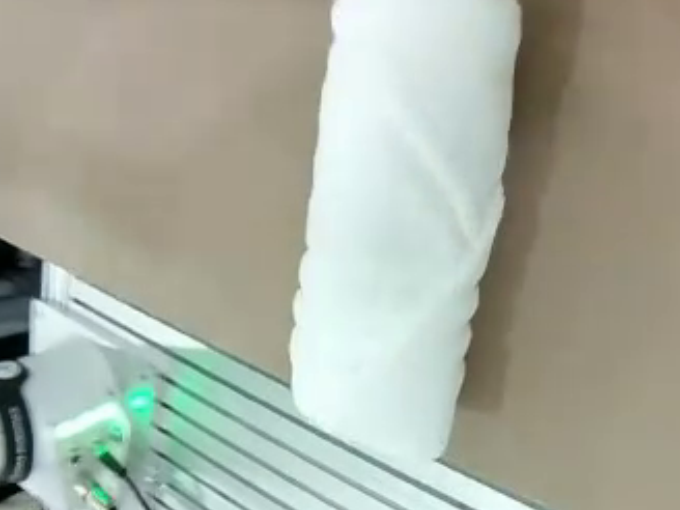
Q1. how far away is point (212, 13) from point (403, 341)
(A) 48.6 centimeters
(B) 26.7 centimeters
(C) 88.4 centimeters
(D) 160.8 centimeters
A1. (B) 26.7 centimeters

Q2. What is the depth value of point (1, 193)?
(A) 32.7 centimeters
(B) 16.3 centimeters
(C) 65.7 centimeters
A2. (C) 65.7 centimeters

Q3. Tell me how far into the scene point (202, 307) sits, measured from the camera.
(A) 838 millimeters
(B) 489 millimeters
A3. (B) 489 millimeters

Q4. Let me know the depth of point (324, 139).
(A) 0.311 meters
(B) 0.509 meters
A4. (A) 0.311 meters

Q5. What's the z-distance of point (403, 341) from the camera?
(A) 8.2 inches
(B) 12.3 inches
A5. (B) 12.3 inches

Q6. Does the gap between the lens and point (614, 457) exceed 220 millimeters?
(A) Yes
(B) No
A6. (A) Yes

